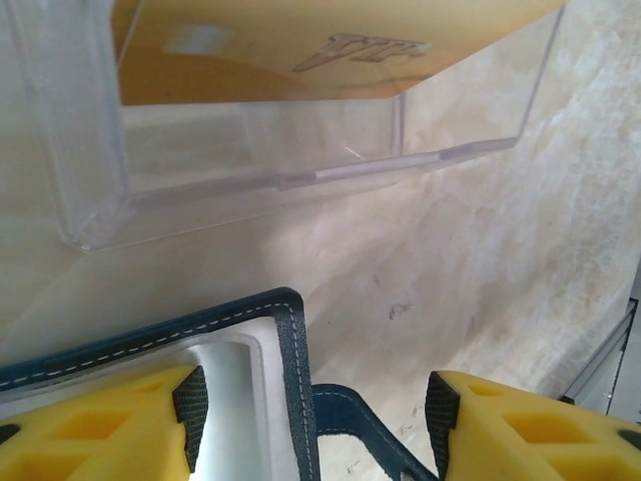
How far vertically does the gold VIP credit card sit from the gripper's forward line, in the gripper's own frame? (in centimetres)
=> Up 7.2 cm.
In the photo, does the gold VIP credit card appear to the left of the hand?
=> Yep.
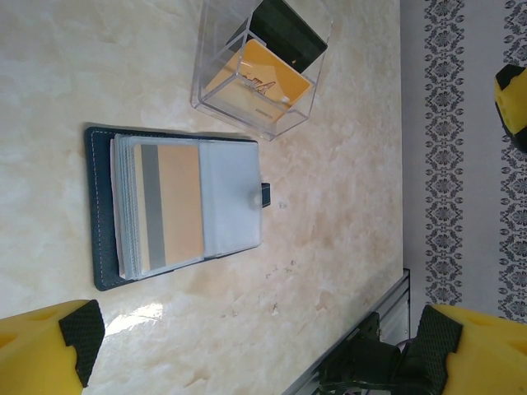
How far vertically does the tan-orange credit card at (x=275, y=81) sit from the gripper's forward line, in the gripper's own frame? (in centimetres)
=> Up 4.1 cm.
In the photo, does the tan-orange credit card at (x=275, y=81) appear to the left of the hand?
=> Nope.
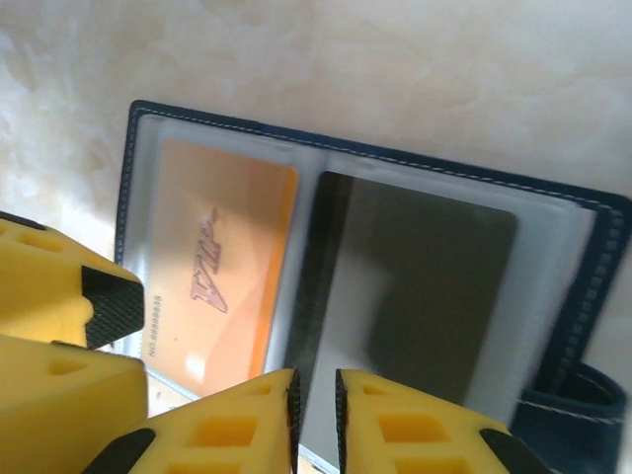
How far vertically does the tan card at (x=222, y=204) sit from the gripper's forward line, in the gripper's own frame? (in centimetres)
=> Up 2.9 cm.
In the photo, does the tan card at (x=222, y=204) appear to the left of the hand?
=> Yep.
